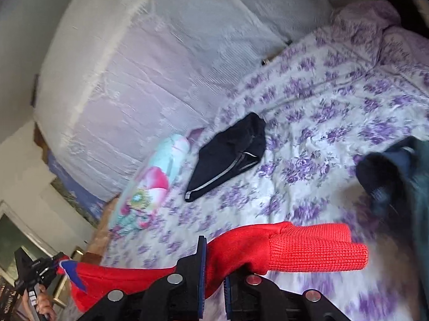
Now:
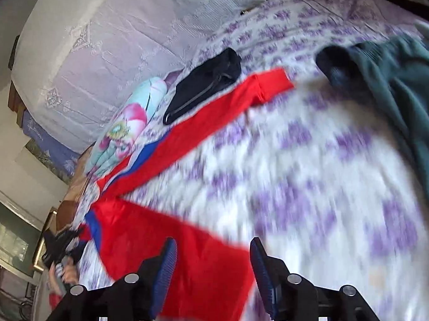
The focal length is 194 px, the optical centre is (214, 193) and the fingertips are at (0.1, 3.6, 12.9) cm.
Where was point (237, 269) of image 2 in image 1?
out of view
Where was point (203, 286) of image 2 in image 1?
out of view
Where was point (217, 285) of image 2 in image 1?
out of view
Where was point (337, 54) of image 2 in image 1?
[383, 166]
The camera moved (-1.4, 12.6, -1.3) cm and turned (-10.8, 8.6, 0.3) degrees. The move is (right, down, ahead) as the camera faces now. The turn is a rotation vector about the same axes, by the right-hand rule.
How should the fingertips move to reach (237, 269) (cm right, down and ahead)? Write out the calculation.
Same point in image 1: out of view, so can't triangulate
Estimated depth ≈ 15.4 cm
Right of the camera ≈ 2.0 cm
Down from the camera ≈ 6.4 cm
Offset = (right, down, depth) − fingertips = (2.0, 6.4, 15.4) − (0.1, 3.6, 12.9) = (1.9, 2.8, 2.5) cm
If I closed now, would that point be between the fingertips? no
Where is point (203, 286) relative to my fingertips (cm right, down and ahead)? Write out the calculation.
Same point in image 1: out of view, so can't triangulate
Estimated depth ≈ 15.8 cm
Right of the camera ≈ -0.9 cm
Down from the camera ≈ 8.3 cm
Offset = (right, down, depth) − fingertips = (-0.9, 8.3, 15.8) − (0.1, 3.6, 12.9) = (-1.0, 4.7, 2.9) cm
If I closed now, would that point be between the fingertips? no
